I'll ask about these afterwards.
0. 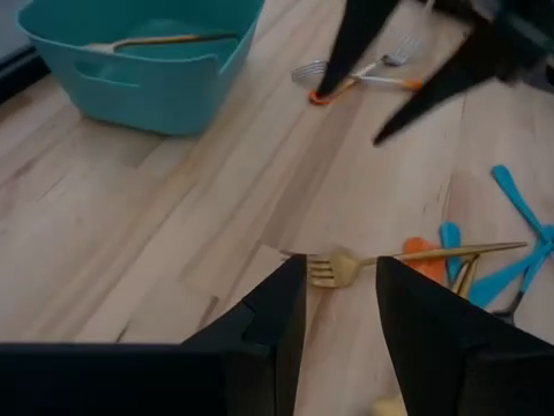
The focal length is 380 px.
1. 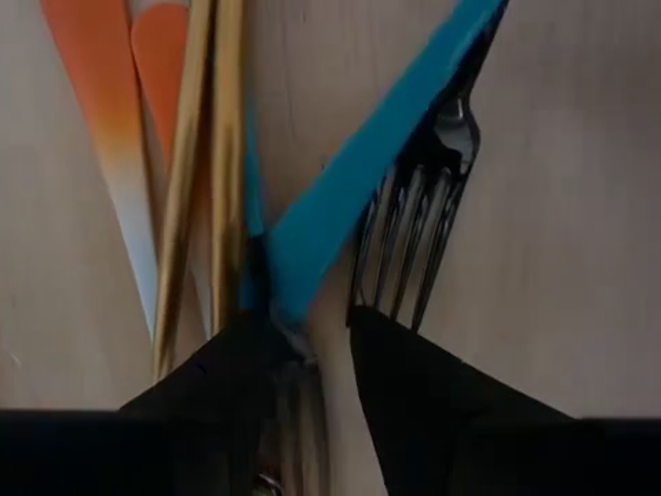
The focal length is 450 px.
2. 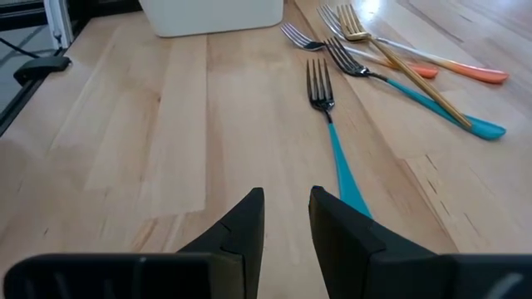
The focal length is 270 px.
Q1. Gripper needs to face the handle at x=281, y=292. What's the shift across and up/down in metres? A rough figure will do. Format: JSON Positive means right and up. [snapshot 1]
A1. {"right_m": -0.01, "up_m": 0.01}

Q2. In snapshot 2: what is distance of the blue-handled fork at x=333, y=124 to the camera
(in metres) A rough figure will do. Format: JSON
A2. {"estimate_m": 0.22}

